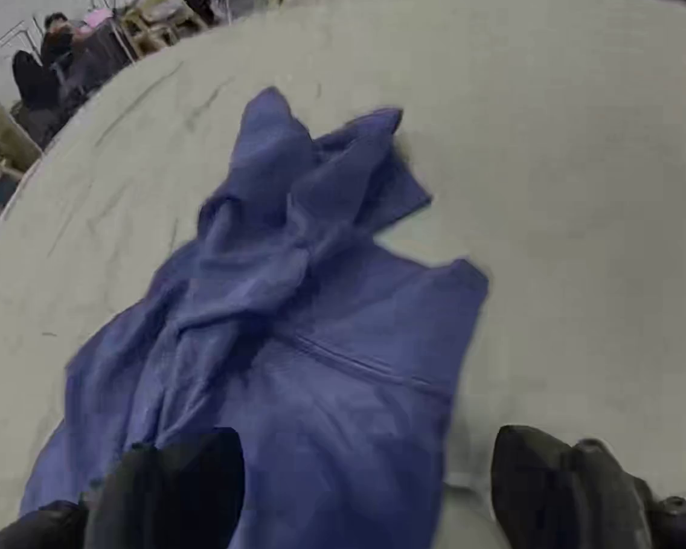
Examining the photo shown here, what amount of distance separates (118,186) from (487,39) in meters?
0.365

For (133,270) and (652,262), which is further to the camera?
(133,270)

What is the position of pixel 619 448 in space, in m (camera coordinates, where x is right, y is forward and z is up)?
(0.089, 0.078, -0.058)

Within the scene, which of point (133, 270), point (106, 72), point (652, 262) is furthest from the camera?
point (106, 72)

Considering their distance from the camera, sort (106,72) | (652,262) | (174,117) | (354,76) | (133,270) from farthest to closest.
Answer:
(106,72) → (174,117) → (354,76) → (133,270) → (652,262)

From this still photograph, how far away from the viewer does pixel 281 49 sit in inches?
13.54

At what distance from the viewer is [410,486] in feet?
0.410

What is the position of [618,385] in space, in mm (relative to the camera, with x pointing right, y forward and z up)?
(94, 88, -39)

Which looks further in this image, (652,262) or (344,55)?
(344,55)

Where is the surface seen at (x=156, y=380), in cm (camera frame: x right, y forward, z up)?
(-11.1, 17.9, -6.2)

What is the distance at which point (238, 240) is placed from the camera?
0.204 metres

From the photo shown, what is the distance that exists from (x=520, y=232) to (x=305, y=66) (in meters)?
0.264

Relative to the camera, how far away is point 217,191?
206 millimetres

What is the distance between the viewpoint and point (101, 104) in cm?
56.7

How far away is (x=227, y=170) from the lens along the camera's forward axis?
22.1 cm

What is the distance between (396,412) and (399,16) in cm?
40.0

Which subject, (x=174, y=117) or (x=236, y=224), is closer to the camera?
(x=236, y=224)

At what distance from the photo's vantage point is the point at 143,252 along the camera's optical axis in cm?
20.5

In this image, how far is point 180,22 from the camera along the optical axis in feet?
7.346

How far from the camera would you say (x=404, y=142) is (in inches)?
7.22

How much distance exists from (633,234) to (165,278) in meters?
0.261

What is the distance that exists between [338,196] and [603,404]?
0.169 meters

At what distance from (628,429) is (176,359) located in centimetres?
21.4
